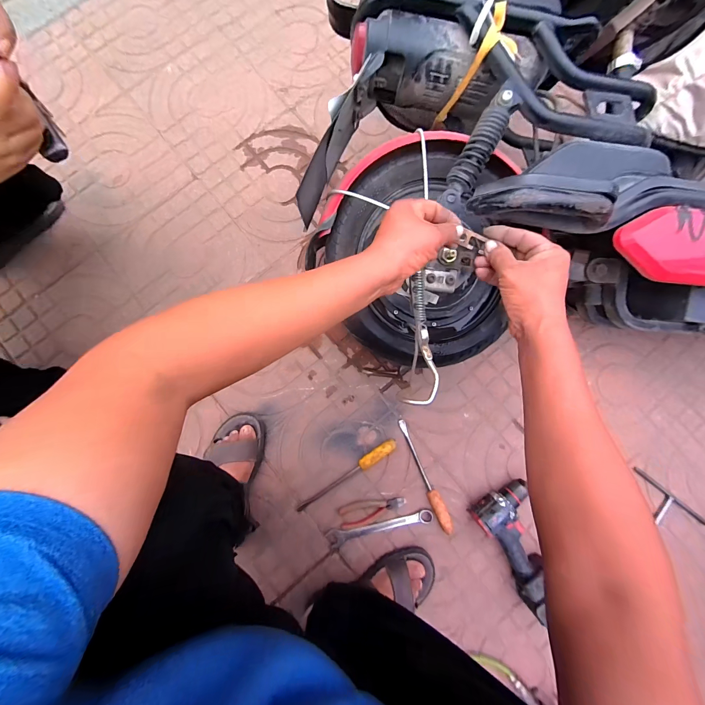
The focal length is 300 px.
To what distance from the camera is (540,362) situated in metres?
0.322

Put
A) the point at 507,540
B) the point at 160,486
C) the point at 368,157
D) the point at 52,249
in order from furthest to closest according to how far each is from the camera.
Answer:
the point at 52,249 → the point at 507,540 → the point at 368,157 → the point at 160,486

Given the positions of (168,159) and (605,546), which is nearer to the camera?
(605,546)

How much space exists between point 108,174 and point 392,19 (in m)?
0.738

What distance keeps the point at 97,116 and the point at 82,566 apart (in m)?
1.074

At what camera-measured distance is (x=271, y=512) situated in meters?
0.671

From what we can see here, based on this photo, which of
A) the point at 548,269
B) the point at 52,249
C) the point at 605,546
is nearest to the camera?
the point at 605,546

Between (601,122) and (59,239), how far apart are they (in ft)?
3.623

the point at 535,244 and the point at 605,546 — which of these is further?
the point at 535,244

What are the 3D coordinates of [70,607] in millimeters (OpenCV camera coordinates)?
(-121, 110, 130)

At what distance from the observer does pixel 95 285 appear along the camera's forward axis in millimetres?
726

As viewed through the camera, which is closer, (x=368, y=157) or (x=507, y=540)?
(x=368, y=157)

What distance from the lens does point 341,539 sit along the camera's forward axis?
66.7 cm

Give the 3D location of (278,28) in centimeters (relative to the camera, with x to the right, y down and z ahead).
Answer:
(-19.8, -87.2, 81.4)

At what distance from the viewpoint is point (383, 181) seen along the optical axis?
19.64 inches

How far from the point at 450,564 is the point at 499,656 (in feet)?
0.718

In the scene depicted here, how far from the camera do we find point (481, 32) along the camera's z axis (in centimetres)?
42.7

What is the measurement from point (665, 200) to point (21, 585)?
715 mm

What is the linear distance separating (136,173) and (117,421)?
2.851 feet

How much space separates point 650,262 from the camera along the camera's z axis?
423mm

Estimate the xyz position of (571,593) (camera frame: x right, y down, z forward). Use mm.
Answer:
(193, 212, 266)

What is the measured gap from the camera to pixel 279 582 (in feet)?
2.214

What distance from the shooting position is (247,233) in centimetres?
73.1
